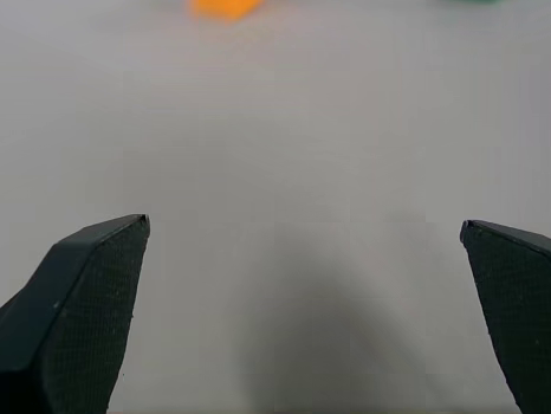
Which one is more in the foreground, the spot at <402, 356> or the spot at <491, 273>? spot at <491, 273>
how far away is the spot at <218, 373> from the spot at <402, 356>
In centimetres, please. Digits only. 4.6
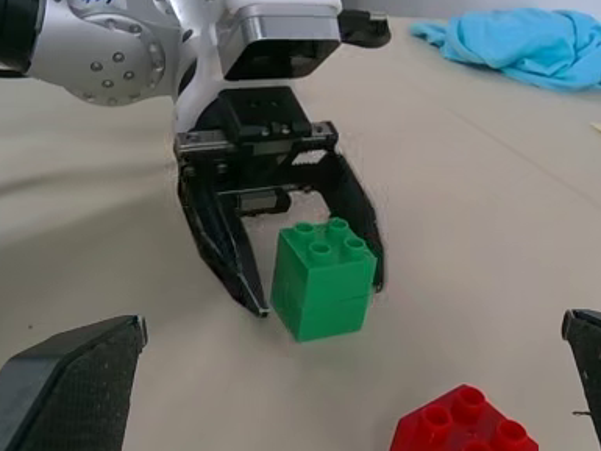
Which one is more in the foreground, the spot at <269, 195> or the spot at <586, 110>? spot at <269, 195>
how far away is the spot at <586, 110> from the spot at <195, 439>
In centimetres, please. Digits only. 57.7
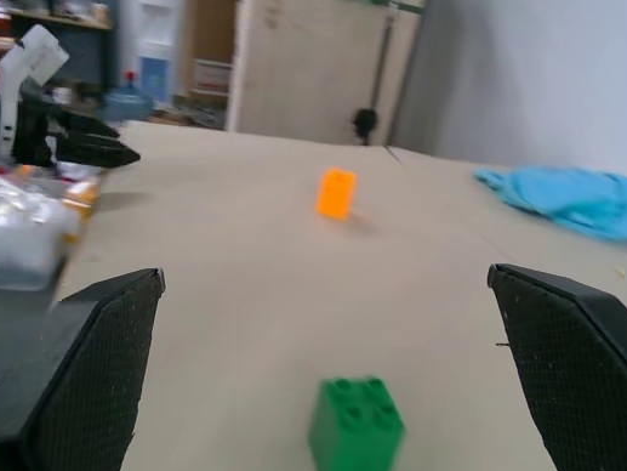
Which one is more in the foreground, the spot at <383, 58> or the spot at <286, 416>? spot at <286, 416>
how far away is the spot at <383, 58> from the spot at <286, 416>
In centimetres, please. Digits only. 111.3
